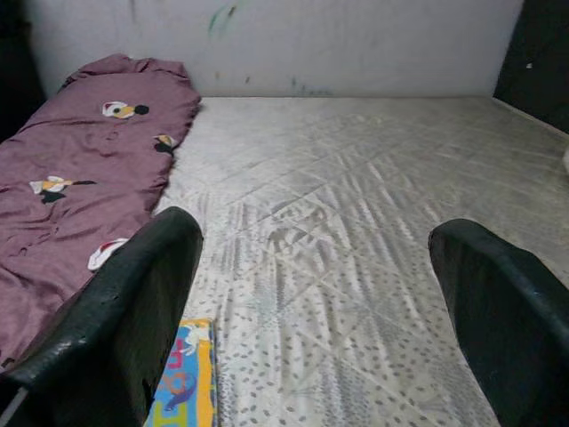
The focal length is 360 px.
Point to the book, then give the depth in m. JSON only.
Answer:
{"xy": [181, 386], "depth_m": 0.426}

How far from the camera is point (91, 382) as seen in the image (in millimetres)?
55

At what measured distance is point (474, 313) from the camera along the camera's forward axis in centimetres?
8.4

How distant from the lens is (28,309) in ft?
1.491

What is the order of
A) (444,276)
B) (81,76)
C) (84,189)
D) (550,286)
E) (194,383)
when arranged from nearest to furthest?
(550,286)
(444,276)
(194,383)
(84,189)
(81,76)

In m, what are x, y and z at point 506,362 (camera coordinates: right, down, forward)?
(0.044, 0.030, 0.073)

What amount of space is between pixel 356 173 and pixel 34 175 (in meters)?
0.748

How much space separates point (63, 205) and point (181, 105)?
0.592 meters

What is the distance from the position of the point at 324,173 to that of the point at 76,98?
0.846 metres

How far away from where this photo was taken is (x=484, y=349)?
8.0cm

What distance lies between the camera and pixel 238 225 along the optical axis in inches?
27.80

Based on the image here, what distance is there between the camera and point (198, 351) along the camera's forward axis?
0.467 meters

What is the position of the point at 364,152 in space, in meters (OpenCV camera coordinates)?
(0.222, -0.162, 1.009)

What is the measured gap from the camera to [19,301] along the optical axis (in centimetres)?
46.9

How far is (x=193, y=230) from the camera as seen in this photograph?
96 millimetres

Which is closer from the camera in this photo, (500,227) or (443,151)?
(500,227)

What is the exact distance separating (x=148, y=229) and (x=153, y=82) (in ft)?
4.364

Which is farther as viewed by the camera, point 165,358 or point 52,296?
point 52,296
